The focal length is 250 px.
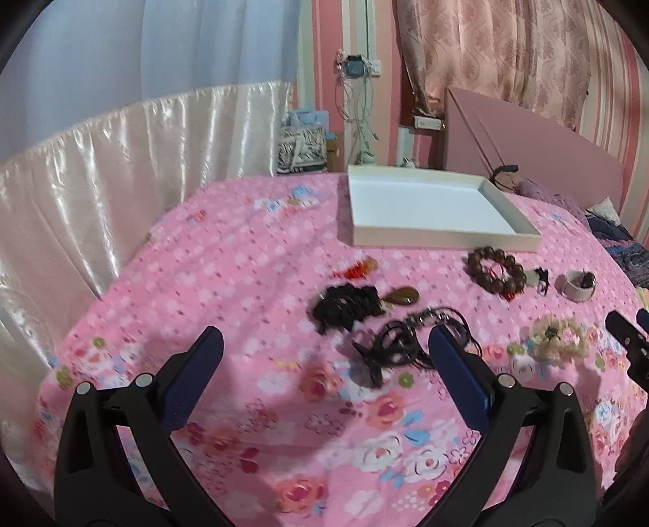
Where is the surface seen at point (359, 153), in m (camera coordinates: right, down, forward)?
(0.189, -0.573, 1.263)

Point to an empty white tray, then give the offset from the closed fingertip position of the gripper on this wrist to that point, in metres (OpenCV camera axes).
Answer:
(438, 239), offset (0.158, -0.061, 0.190)

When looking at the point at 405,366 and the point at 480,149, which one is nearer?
the point at 405,366

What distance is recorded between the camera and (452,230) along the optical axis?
0.31 meters

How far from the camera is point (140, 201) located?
13.55 inches

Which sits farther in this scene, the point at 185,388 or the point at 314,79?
the point at 314,79

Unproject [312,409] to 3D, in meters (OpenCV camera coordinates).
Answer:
(-0.009, 0.120, 0.175)

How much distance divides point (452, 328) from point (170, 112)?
57.3 centimetres

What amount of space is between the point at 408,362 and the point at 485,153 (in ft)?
4.40

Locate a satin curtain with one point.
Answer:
[102,162]

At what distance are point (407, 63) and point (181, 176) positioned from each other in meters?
1.15

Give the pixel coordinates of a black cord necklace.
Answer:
(406,345)

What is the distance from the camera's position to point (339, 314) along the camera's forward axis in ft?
0.75

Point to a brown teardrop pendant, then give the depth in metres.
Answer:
(406,296), 0.260 metres

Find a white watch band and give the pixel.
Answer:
[576, 284]

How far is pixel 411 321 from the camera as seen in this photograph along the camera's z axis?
9.05 inches

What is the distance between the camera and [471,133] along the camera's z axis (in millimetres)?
1012

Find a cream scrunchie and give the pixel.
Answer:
(558, 337)

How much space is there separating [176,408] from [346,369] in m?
0.17

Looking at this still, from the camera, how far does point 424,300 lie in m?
0.26

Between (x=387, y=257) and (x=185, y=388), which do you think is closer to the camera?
(x=185, y=388)

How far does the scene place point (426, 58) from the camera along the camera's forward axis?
0.88 meters

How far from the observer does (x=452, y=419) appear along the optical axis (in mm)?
155
